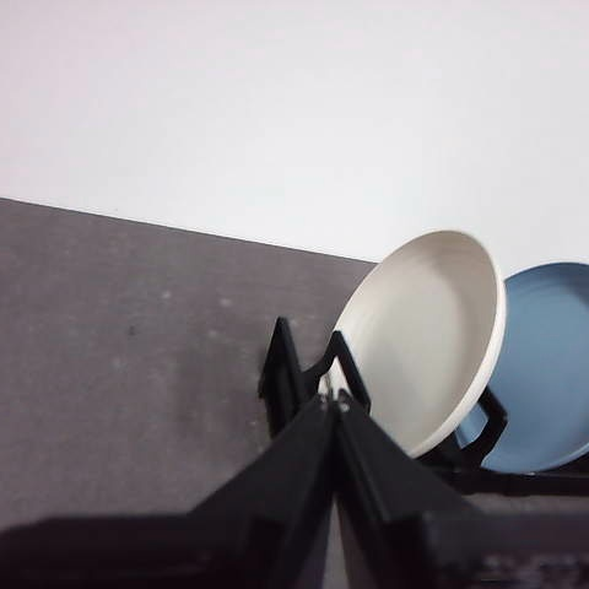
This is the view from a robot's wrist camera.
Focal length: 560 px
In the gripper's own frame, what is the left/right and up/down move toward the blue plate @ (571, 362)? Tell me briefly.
It's 20.3 cm right and 14.9 cm down.
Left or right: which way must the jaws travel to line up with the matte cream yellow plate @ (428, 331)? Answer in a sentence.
The lateral correction needed for the matte cream yellow plate @ (428, 331) is to the right.
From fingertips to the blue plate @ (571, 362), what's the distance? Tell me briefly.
The blue plate @ (571, 362) lies roughly 40.1 cm from the fingertips.
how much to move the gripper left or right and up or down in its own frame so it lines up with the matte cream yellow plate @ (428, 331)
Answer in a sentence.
It's 8.0 cm right and 11.9 cm down in the gripper's frame.
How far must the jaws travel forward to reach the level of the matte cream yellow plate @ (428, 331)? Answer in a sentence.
The matte cream yellow plate @ (428, 331) lies ahead of the gripper tips, along the gripper axis, by 31.0 cm.
